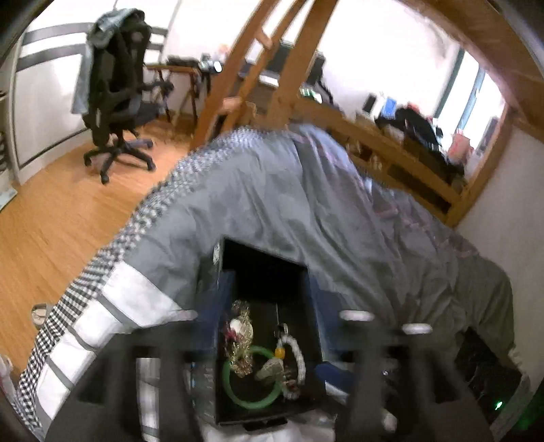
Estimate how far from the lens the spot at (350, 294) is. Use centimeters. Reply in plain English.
30.8 cm, roughly.
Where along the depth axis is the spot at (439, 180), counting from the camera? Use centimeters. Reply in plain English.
76.6 cm.
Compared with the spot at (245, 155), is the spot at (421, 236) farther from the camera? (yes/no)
yes
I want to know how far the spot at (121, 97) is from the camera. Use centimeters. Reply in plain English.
Roughly 75.8 cm.
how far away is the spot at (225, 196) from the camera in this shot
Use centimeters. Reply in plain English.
Estimated at 29.6 cm.
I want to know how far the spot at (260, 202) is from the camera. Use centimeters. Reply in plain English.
Looks like 33.7 cm.
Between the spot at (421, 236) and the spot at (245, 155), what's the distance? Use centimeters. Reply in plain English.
Around 52.2 cm, point to point.
